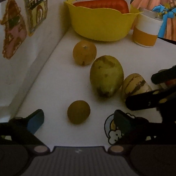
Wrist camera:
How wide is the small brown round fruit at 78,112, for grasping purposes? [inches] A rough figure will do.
That'd be about 1 in.
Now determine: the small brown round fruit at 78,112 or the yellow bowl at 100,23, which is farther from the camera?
The yellow bowl, I'd say.
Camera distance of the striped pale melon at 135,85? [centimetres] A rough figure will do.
Roughly 16 cm.
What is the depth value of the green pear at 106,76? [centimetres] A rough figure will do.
Maybe 17 cm.
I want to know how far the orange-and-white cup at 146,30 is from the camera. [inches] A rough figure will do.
12 in from the camera.
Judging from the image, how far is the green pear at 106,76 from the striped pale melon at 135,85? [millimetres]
Around 40 mm, point to point.
